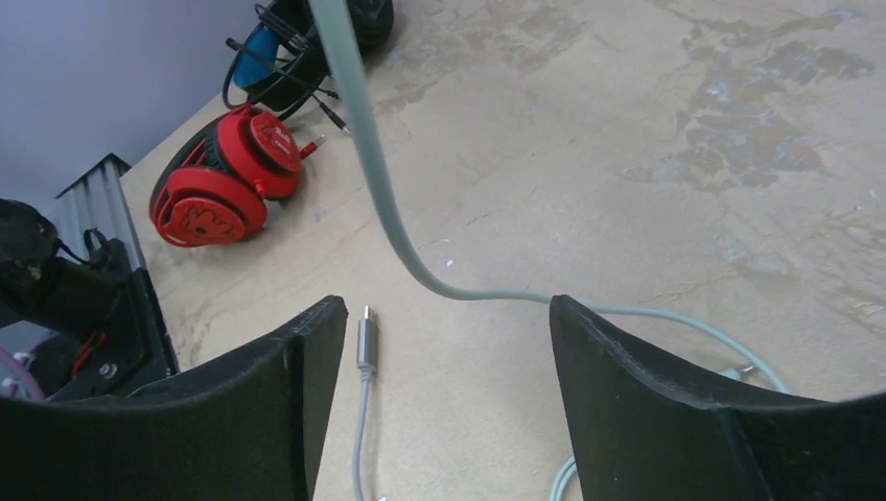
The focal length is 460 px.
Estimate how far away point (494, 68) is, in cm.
43.5
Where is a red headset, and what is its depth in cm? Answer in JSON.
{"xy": [235, 166], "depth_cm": 38.8}
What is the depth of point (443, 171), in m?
0.392
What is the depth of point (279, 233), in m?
0.433
